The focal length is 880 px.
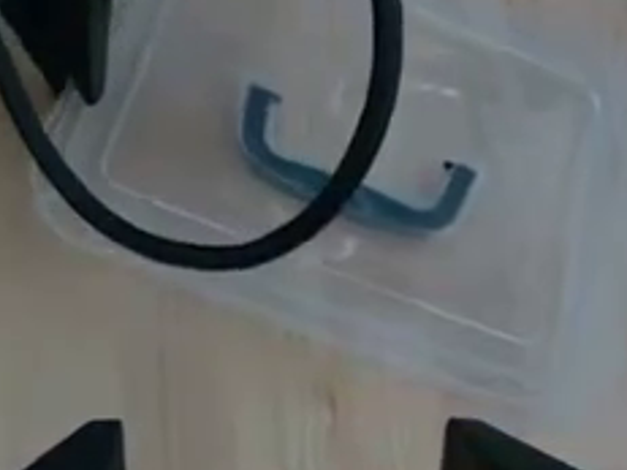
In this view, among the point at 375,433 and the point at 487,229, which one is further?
the point at 487,229

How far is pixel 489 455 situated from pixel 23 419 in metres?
0.26

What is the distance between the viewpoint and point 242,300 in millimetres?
363

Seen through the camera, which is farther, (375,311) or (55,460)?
(375,311)

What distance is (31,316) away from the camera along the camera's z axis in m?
0.33

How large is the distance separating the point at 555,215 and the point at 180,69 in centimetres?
18.5

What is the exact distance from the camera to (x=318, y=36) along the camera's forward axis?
42.5 centimetres

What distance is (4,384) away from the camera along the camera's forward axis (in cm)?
32.1

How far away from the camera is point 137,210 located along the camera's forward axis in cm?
36.5

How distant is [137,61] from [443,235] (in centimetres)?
15.7

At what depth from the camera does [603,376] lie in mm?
402

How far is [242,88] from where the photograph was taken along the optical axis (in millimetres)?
402

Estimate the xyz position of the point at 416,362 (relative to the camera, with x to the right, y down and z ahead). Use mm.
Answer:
(42, 54, 377)

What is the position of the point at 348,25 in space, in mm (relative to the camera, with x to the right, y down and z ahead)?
(15, -99, 433)

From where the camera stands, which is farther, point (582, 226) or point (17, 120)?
point (582, 226)

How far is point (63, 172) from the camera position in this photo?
348mm

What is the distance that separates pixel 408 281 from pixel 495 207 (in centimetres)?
5.9

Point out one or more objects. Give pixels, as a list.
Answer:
- clear plastic lid (416, 188)
- black cable (384, 36)
